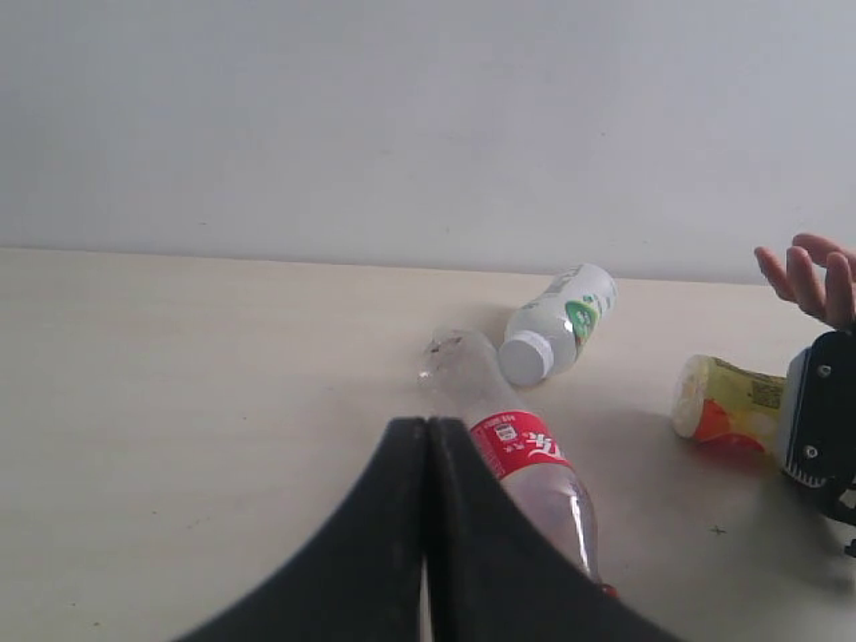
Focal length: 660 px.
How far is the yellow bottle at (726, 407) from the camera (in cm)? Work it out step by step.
True size ≈ 5.8 cm
Opposite edges: (719, 444), (735, 365)
Apparent size = √((735 - 719)² + (444 - 365)²) = 81 px
Distance from the camera = focal length × true size / apparent size = 660 × 5.8 / 81 = 47.3 cm
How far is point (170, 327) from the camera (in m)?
0.552
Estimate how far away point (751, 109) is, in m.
0.724
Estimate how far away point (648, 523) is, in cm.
42.0
